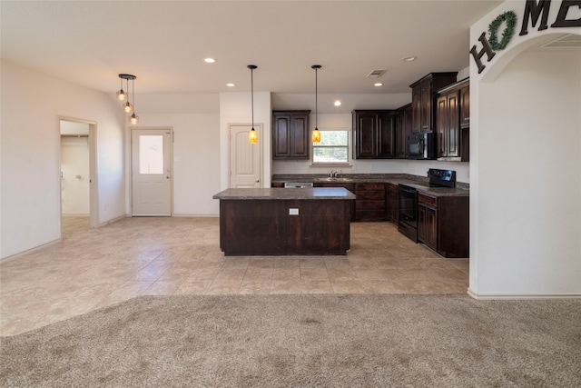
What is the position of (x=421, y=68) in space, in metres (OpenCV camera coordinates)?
(1.89, -1.81, 4.98)

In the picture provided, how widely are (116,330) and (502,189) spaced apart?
3.46m

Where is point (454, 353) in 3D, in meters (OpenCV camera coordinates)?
(1.08, 1.05, 2.28)

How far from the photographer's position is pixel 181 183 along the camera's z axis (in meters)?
7.88

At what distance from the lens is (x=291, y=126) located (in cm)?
748

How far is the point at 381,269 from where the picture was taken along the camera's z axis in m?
4.09

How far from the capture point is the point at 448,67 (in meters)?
4.91

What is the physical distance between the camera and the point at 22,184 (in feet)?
15.6

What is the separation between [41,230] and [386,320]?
200 inches

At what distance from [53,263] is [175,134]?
4153 mm

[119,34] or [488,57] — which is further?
[119,34]

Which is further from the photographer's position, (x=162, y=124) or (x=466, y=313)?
(x=162, y=124)

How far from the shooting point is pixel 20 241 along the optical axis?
4.70 metres

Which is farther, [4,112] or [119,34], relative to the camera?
[4,112]

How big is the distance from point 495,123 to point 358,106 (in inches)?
179

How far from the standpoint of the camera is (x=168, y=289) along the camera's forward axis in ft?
11.4

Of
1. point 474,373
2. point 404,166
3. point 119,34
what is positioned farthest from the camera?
point 404,166

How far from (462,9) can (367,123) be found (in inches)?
174

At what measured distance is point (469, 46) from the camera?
3713 millimetres

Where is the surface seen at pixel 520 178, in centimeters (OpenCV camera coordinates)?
(208, -14, 313)

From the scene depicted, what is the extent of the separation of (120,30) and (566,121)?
4333mm

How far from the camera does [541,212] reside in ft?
10.3

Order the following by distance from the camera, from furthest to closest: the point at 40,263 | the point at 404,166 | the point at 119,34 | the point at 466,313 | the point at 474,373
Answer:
the point at 404,166
the point at 40,263
the point at 119,34
the point at 466,313
the point at 474,373
